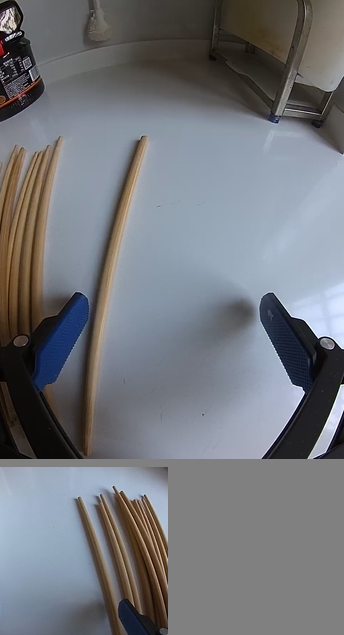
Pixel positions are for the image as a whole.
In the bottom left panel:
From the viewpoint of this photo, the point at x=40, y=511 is 6.6 inches away.
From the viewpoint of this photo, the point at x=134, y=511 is 7.0 inches away.
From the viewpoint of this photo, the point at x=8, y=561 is 5.3 inches away.
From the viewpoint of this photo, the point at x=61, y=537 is 6.1 inches away.
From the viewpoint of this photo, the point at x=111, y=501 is 7.6 inches away.
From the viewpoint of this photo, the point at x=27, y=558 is 5.5 inches away.
